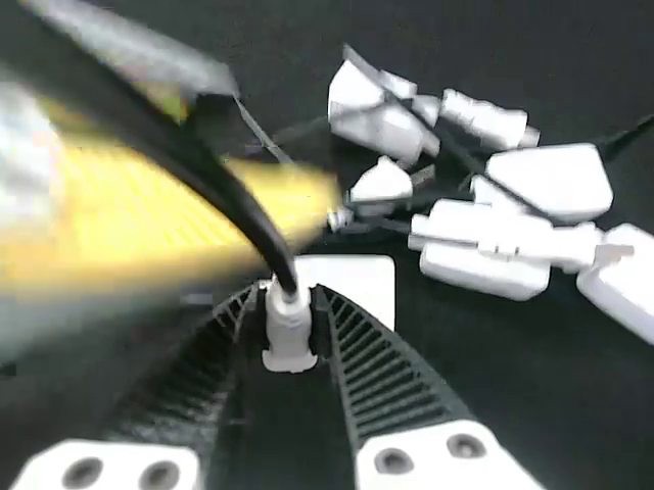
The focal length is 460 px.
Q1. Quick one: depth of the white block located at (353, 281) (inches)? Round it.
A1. 8 in.

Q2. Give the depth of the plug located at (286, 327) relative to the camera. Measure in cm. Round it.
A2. 12 cm.

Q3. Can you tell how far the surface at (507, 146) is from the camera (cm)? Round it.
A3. 22 cm.

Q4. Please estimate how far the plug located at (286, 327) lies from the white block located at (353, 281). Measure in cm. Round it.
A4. 8 cm.

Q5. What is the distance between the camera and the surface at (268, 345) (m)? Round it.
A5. 0.13 m.

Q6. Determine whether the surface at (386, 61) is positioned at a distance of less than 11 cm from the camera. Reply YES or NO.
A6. NO.

